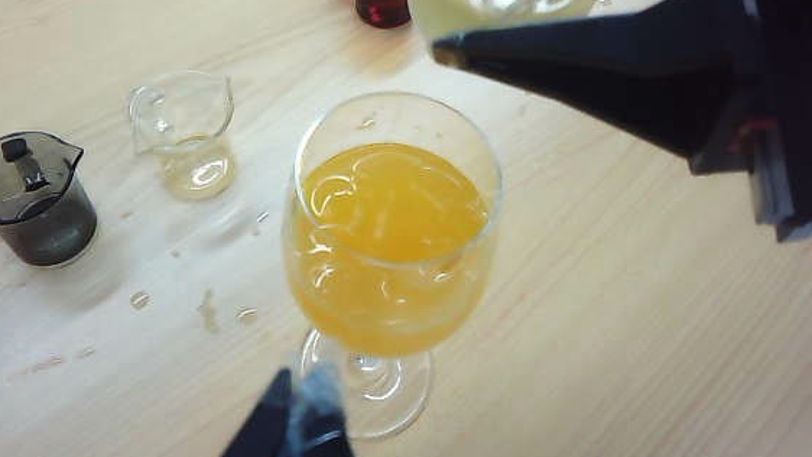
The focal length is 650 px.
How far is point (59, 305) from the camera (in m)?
0.377
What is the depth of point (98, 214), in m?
0.411
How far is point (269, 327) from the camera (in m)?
0.375
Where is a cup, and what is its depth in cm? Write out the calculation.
Pixel: (181, 113)
Endpoints: (133, 133), (224, 133)
Size in pixels = 224 - 133 = 91 px
Real size ≈ 6.1 cm
Depth = focal length · real size / size in pixels = 650 · 6.1 / 91 = 43.6 cm
